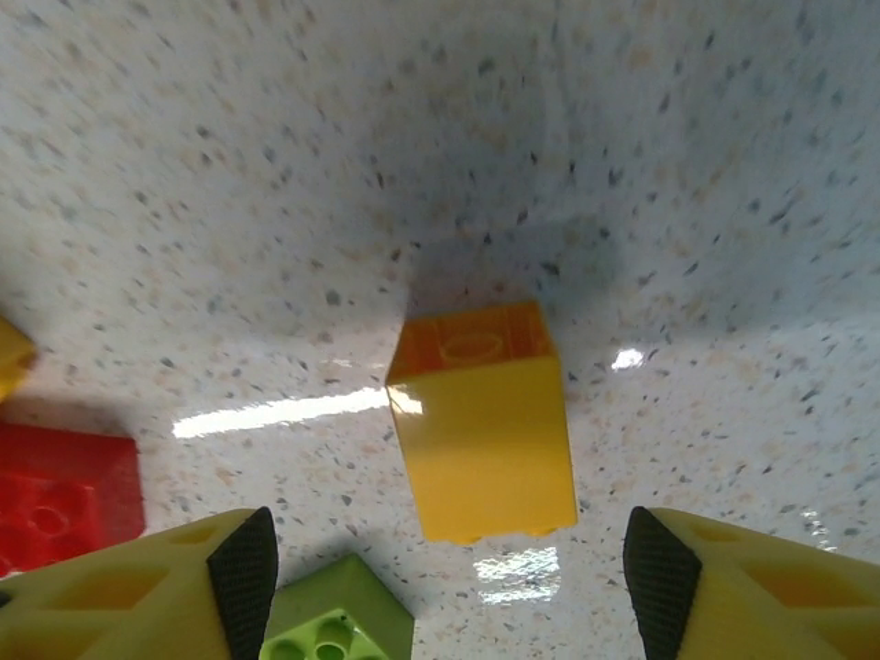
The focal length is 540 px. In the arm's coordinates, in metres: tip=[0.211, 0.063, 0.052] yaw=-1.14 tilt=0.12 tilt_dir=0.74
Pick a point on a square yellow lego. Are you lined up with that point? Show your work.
Square yellow lego: pixel (475, 378)
Spot straight below the gripper: (452, 489)
Gap right in the picture ≈ 0.005 m
Gap up in the picture ≈ 0.024 m
Picture right, in the arm's axes = (cos(yaw), sin(yaw)) = (cos(-1.14), sin(-1.14)) = (0.418, -0.909)
Picture up, in the arm's axes = (-sin(yaw), cos(yaw)) = (0.909, 0.418)
Move = gap right × picture right + gap up × picture up = 0.005 × (0.418, -0.909) + 0.024 × (0.909, 0.418) = (0.024, 0.005) m
New position = tip + move = (0.211, 0.063) + (0.024, 0.005) = (0.235, 0.068) m
Distance to move = √(0.024² + 0.005²) = 0.025 m
Lined up (within 0.02 m)? 0.025 ≥ 0.02, so no
